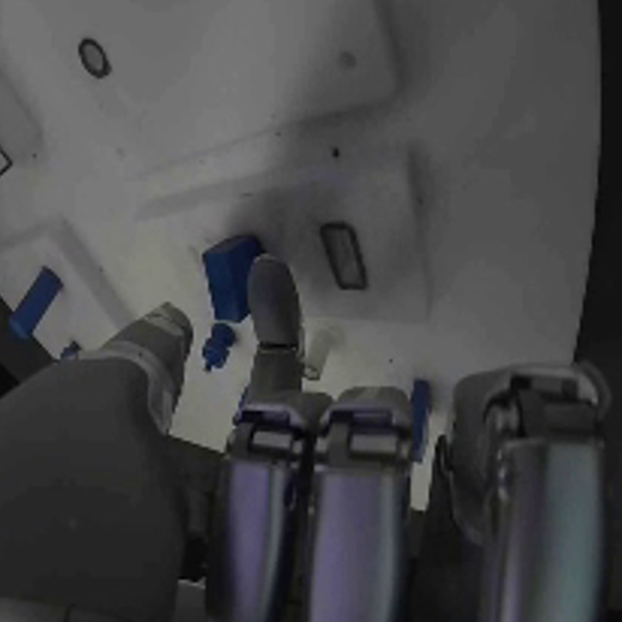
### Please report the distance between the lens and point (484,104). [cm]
10.2

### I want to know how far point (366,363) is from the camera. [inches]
7.6

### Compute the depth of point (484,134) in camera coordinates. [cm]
10.7

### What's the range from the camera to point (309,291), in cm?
16.2

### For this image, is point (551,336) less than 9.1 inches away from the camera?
Yep.

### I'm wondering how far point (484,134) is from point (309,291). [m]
0.080

